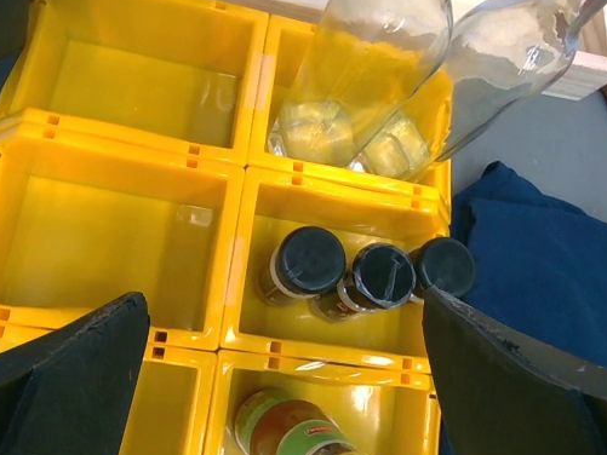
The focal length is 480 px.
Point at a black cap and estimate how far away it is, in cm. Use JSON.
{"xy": [310, 258], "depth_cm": 27.9}
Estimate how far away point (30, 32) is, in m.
0.336
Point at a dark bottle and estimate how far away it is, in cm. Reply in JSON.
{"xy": [377, 284], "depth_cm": 28.3}
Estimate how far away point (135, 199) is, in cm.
36.8
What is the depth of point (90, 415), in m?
0.107
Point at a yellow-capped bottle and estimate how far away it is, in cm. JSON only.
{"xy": [299, 454], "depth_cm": 21.1}
